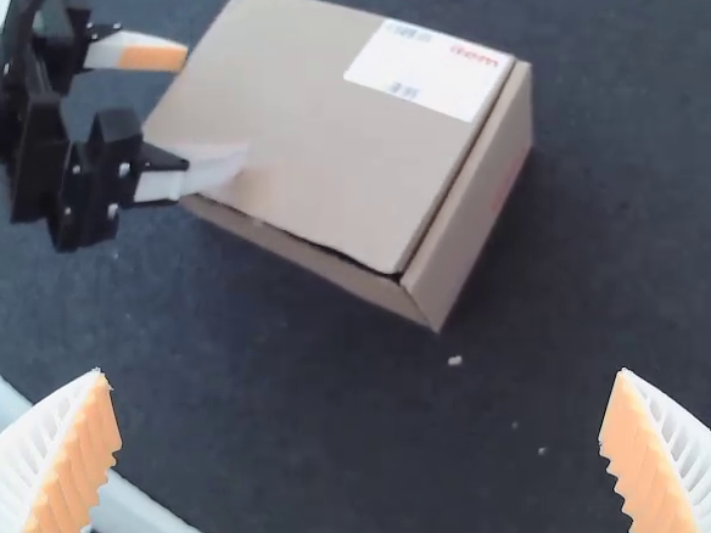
white label visible? (yes/no)
yes
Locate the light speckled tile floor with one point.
I can't spot any light speckled tile floor.
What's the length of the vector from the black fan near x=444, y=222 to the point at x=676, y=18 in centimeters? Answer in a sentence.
I can't spot any black fan.
